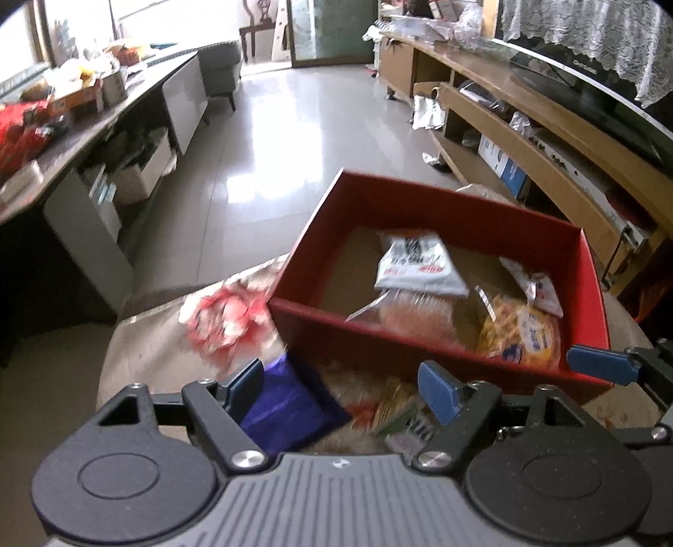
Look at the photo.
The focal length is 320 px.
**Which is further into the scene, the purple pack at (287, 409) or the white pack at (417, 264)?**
The white pack

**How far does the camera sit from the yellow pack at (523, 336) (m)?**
Roughly 0.226 metres

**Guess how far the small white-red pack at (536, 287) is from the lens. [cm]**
Roughly 26.2 centimetres

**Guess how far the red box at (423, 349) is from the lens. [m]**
Roughly 0.198 metres

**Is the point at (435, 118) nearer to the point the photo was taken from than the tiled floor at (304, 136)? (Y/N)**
Y

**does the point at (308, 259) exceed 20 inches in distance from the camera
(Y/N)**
N

